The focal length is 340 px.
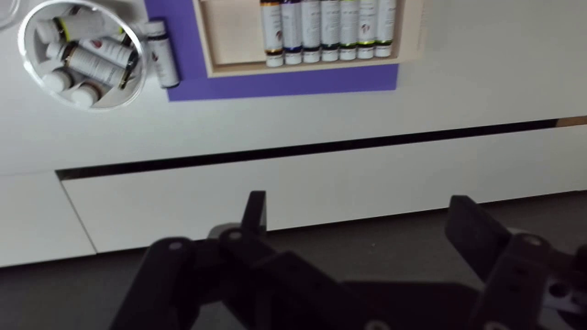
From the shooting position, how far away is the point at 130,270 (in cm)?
58.3

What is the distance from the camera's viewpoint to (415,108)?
1.732ft

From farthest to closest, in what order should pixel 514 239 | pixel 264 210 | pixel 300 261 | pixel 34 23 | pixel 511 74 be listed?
1. pixel 511 74
2. pixel 34 23
3. pixel 264 210
4. pixel 514 239
5. pixel 300 261

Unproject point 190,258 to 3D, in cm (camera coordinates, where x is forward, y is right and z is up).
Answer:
(10.4, -3.2, -2.8)

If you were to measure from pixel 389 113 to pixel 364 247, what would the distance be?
0.24 metres

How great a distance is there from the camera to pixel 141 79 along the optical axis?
0.38 m

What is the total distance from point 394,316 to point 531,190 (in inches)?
29.26

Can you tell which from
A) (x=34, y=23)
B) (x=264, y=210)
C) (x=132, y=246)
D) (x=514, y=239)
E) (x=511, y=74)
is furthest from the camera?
(x=132, y=246)

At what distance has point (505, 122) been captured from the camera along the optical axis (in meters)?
0.57

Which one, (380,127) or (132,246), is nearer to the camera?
(380,127)

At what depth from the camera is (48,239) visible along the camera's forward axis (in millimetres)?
551

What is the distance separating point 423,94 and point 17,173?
1.990 feet

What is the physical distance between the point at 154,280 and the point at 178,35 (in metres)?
0.39

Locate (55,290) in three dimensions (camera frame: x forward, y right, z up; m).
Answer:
(0.556, -0.396, -0.205)

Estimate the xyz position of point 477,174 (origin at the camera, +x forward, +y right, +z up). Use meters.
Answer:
(0.622, 0.336, -0.015)

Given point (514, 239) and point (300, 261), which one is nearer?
point (300, 261)

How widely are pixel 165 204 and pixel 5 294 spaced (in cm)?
30.2

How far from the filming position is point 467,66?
0.50 meters

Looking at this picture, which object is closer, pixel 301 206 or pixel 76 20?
pixel 76 20

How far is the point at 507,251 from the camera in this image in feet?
0.34

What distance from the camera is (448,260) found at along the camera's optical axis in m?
0.58

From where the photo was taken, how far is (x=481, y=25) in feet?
1.55

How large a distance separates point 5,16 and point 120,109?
0.487ft
